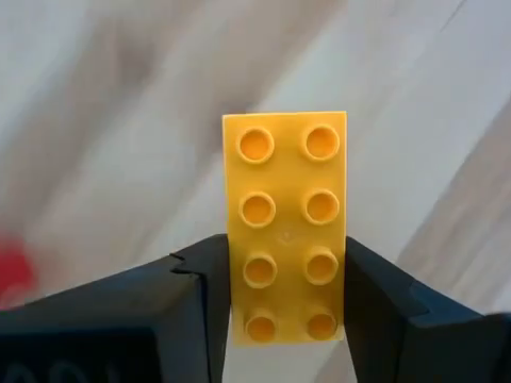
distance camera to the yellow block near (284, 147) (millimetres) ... 94
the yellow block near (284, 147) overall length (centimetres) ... 6
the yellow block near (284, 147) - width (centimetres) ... 3
